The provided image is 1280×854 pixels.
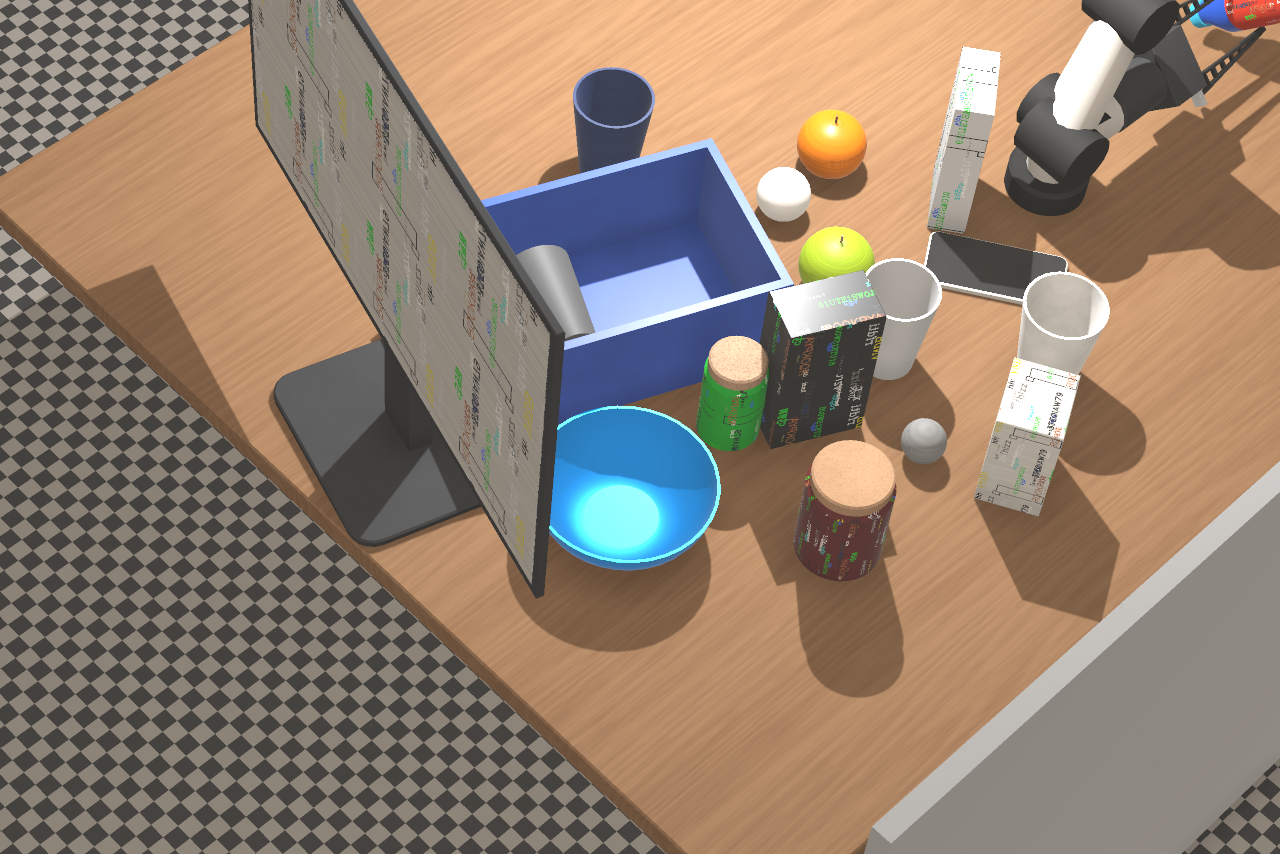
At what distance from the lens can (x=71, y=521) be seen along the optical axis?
11.110 feet

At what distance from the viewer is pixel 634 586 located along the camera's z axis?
2646 mm

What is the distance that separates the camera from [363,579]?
336.8cm

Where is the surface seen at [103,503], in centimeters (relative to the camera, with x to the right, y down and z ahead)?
(-65.3, 9.3, 340.5)

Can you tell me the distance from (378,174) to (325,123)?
12.3cm

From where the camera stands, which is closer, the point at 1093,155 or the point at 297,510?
the point at 1093,155

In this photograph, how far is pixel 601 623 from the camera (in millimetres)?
2619

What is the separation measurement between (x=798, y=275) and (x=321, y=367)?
503 mm

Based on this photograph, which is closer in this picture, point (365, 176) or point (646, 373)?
point (365, 176)

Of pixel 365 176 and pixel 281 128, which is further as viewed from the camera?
pixel 281 128

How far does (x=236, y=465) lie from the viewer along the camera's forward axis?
3452mm

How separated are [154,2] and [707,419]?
4.971ft

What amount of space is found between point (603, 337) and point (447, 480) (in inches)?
8.05

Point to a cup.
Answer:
[611, 116]

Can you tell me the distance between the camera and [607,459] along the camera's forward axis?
106.81 inches

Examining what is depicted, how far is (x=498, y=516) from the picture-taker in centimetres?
247.0

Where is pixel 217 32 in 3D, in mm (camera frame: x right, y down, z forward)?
(-585, -546, 3875)

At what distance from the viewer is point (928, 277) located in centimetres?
275.8
